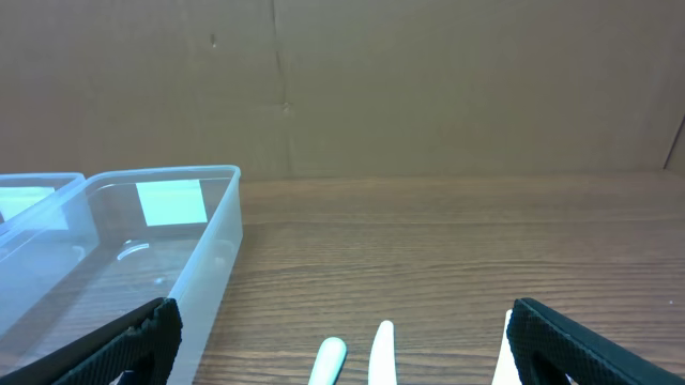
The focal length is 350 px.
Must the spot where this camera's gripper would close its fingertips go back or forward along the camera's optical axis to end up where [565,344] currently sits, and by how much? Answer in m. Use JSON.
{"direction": "back", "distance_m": 0.023}

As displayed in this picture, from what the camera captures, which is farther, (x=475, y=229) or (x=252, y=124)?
(x=252, y=124)

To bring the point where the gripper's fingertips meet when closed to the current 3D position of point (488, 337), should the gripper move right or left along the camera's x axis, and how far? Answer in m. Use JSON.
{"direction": "right", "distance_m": 0.133}

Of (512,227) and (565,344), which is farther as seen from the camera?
(512,227)

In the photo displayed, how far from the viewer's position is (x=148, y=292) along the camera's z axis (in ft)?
1.25

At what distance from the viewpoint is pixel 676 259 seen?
39.0 cm

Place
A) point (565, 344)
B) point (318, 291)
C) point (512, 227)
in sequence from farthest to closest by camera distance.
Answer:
1. point (512, 227)
2. point (318, 291)
3. point (565, 344)

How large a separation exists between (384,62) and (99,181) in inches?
17.04

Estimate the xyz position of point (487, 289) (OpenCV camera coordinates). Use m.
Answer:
(0.155, 0.103, 0.362)

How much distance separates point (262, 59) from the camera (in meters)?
0.55

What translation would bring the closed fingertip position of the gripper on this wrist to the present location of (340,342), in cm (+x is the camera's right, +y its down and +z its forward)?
(0.2, 10.1, 21.5)

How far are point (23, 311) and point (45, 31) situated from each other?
440 mm

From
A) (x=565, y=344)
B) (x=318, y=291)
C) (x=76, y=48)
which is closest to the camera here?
(x=565, y=344)

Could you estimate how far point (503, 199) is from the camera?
1.763 feet

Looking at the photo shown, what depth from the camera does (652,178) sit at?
578 mm

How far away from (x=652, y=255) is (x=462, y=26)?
38.9cm

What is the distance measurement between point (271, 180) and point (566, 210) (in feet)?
1.57

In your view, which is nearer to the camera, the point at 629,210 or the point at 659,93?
the point at 629,210

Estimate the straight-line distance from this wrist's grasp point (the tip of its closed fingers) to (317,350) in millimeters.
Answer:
236

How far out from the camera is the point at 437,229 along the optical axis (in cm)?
47.1

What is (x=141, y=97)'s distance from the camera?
58.4 centimetres

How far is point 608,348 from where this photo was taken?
65 millimetres

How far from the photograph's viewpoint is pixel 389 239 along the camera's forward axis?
455 millimetres

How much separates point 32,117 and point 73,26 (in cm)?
18.9

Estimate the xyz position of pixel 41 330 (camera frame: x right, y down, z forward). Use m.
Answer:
(-0.294, 0.138, 0.339)

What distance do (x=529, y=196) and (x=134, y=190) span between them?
0.57 m

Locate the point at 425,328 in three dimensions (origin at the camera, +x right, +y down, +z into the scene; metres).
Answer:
(0.080, 0.127, 0.320)
